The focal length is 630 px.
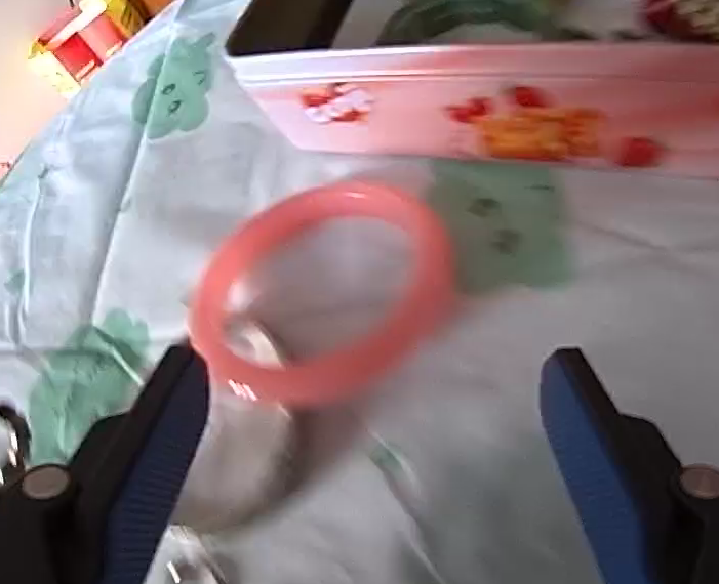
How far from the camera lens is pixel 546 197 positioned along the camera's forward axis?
173 millimetres

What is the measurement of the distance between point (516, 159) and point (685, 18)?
0.075 m

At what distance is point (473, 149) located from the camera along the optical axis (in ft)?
0.606

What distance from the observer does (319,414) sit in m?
0.169

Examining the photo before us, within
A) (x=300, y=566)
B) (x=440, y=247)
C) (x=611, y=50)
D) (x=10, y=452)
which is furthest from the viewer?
(x=10, y=452)

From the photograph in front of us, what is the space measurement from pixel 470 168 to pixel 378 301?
51 millimetres

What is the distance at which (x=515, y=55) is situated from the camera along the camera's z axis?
14.1cm

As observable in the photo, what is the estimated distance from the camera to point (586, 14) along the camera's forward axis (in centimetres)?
19.3

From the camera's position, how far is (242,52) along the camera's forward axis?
0.663 ft

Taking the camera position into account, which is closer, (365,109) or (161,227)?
(365,109)

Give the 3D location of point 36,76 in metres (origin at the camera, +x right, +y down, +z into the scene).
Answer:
(-0.786, -0.495, 1.309)

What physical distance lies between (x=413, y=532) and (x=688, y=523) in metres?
0.081

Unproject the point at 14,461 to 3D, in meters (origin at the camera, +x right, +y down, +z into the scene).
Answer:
(-0.127, 0.067, 0.203)

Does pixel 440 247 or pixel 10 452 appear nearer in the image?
pixel 440 247

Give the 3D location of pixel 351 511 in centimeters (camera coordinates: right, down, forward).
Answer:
(-0.2, 5.6, 15.2)

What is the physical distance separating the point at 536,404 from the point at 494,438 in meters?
0.013

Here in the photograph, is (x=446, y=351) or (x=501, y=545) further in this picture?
(x=446, y=351)

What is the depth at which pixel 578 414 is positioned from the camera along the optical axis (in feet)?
0.318

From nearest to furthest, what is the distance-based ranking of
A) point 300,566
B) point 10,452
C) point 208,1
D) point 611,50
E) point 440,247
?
point 611,50 → point 300,566 → point 440,247 → point 10,452 → point 208,1

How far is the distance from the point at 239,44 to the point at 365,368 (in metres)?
0.117

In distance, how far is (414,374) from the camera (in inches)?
6.44

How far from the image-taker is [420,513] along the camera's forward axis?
14.5 centimetres

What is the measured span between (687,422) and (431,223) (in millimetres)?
93
